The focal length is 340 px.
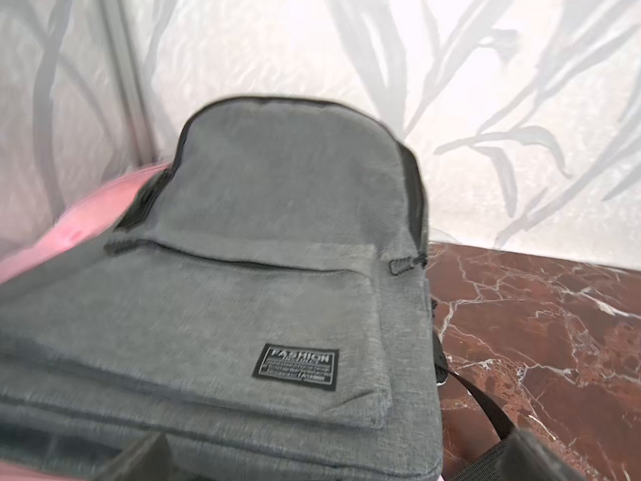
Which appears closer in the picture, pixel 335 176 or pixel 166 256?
pixel 166 256

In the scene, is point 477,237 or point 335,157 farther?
point 477,237

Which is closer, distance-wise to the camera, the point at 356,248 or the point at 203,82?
the point at 356,248

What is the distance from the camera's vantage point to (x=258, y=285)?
10.72 inches

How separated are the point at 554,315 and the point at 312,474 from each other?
42.3 cm

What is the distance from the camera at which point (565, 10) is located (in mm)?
409

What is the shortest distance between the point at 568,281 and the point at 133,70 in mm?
688

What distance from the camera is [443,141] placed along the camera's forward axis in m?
0.505

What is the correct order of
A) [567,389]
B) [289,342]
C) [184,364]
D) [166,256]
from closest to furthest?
[184,364], [289,342], [166,256], [567,389]

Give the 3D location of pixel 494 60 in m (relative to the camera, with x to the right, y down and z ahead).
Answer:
(0.229, -0.220, 0.444)

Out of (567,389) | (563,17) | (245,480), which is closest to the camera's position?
(245,480)

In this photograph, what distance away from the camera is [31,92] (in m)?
0.381

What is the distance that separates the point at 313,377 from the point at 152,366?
0.287 feet

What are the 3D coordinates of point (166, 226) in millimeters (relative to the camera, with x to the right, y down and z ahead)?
(-156, -12, 355)

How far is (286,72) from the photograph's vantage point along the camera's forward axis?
0.484 metres

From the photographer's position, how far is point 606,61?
429 millimetres

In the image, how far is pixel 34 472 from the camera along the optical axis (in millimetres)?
196

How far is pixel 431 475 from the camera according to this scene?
0.510ft

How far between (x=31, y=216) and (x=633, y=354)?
0.722m

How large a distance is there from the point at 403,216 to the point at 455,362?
16.8 cm

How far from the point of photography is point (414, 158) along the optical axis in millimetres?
387

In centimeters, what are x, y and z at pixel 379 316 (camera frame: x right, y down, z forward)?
(4.4, 5.3, 24.7)

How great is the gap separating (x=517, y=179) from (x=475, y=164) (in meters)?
0.072
